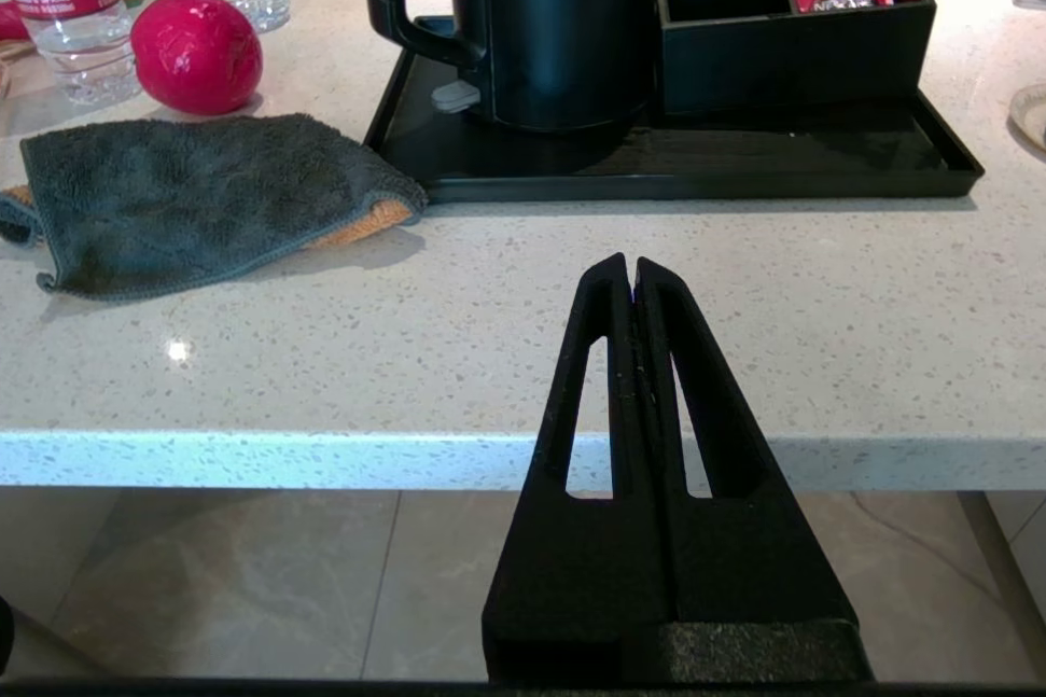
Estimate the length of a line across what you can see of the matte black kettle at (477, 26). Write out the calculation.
Real size ≈ 17.7 cm
Edges: (374, 26), (655, 26)
Size in the image = 655 − 374 = 281 px
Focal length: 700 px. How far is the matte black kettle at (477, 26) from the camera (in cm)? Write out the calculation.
Depth = focal length × real size ÷ size in the image = 700 × 17.7 ÷ 281 = 44.1 cm
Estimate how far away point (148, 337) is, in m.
0.344
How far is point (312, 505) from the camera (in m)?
1.279
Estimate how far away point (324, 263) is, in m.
0.381
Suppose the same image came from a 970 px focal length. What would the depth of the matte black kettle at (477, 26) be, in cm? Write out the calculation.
Depth = focal length × real size ÷ size in the image = 970 × 17.7 ÷ 281 = 61.1 cm
